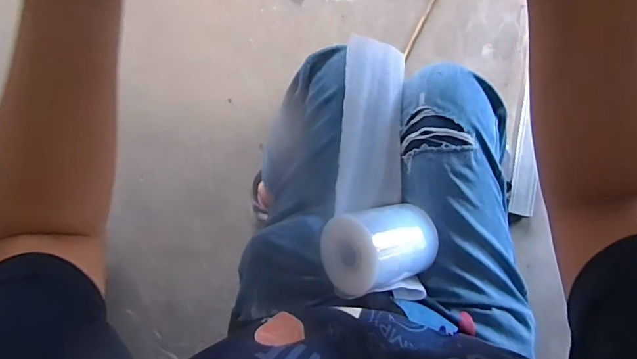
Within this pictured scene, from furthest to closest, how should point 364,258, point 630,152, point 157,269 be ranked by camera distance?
point 157,269
point 364,258
point 630,152

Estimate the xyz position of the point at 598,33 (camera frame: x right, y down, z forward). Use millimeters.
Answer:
(140, -73, 220)

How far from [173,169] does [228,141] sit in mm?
132

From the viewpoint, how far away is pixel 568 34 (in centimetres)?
23.0

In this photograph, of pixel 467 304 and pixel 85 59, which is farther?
pixel 467 304

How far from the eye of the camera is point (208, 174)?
935 mm

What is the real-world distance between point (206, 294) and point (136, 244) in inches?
7.07

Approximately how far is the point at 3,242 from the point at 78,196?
0.164 ft

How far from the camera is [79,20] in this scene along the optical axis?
238 millimetres

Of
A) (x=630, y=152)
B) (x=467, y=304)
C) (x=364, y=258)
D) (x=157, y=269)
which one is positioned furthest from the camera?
(x=157, y=269)

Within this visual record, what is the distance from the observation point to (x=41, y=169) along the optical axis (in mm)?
273

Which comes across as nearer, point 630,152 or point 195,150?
point 630,152

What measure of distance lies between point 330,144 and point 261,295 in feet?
0.611

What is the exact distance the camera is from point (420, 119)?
1.552 ft

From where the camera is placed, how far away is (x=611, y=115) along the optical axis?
0.232 metres

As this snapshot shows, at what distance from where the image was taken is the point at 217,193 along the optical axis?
0.933 metres

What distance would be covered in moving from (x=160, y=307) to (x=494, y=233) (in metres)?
0.691

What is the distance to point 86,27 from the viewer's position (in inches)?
9.57

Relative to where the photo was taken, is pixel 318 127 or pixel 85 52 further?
pixel 318 127

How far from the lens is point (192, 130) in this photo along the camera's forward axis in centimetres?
93.3

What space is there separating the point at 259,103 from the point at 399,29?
34.4 cm

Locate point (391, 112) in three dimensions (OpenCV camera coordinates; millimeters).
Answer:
(80, -74, 486)

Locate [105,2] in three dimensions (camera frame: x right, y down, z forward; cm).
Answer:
(-11.8, -9.8, 24.3)
